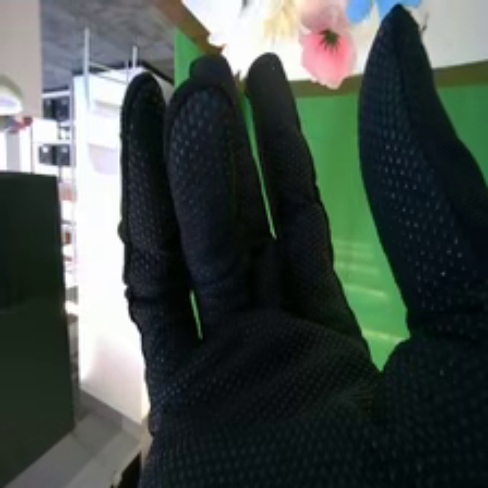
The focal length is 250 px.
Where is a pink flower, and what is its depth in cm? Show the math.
Pixel: (330, 49)
Endpoints: (301, 44), (354, 44)
Size in pixels = 354 − 301 = 53 px
True size ≈ 4.6 cm
Depth = focal length × true size ÷ size in pixels = 250 × 4.6 ÷ 53 = 21.7 cm
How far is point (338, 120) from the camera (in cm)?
69.3
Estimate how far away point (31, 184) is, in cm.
52.6
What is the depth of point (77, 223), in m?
3.19
